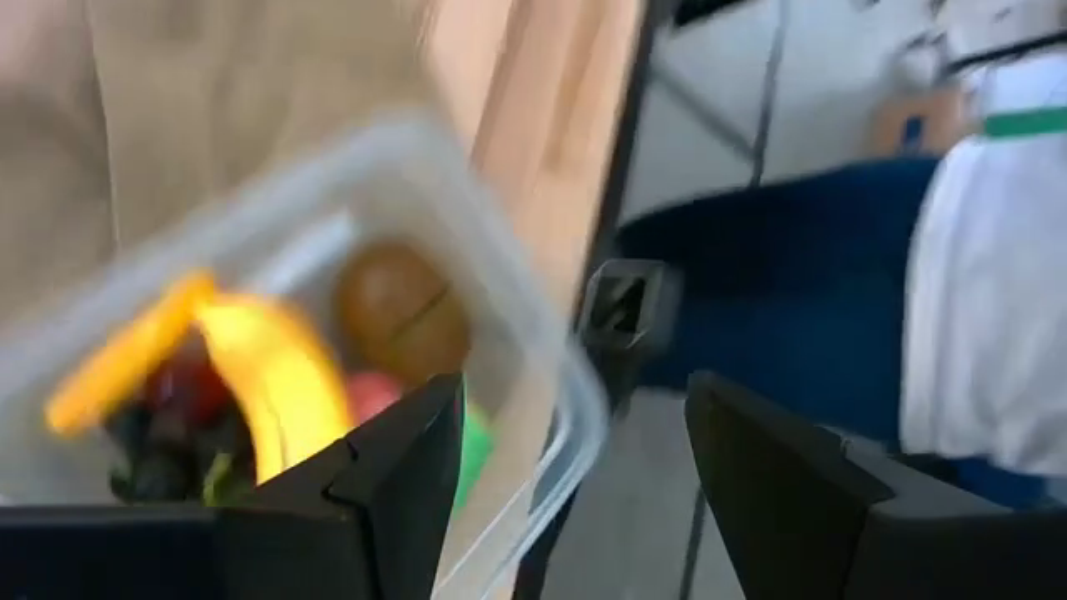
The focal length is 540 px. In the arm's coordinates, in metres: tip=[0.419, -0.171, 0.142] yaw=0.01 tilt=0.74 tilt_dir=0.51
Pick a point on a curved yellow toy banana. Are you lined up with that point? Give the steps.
Curved yellow toy banana: at (285, 392)
Where the gripper would land if it went straight down: (350, 346)
Error right in the image ≈ -0.034 m
Error up in the image ≈ -0.010 m
Image right, in the arm's axes = (cos(yaw), sin(yaw)) = (cos(0.01), sin(0.01)) = (1.000, 0.010)
Image up, in the arm's axes = (-sin(yaw), cos(yaw)) = (-0.010, 1.000)
Move = error right * image right + error up * image up = -0.034 * (1.000, 0.010) + (-0.010) * (-0.010, 1.000) = (-0.034, -0.010) m
New position = tip + move = (0.419, -0.171) + (-0.034, -0.010) = (0.385, -0.181) m
Length of the move = sqrt((-0.034)^2 + (-0.010)^2) = 0.035 m
Lined up (within 0.02 m)? 0.035 >= 0.02, so no
